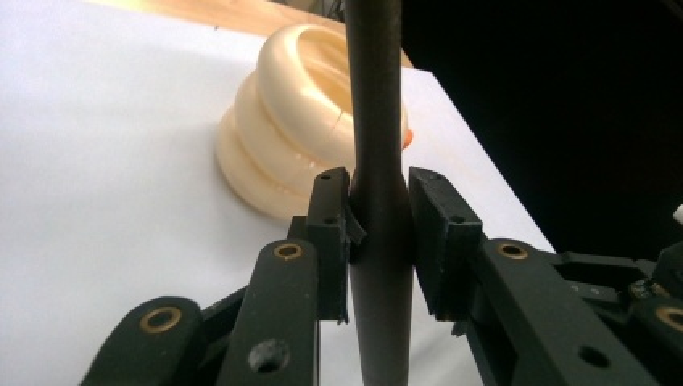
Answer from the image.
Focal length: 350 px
range to pixel (501,349) (centimeters): 7.0
lens-to-pixel (632,224) distance (centimeters): 95.4
camera depth of pixel (281,44) (centimeters): 19.3
pixel (516,37) distance from pixel (281,44) (centimeters): 115.5
closer one (pixel (455,280), pixel (76,105)): pixel (455,280)
pixel (129,225) range from camera (centimeters): 18.7
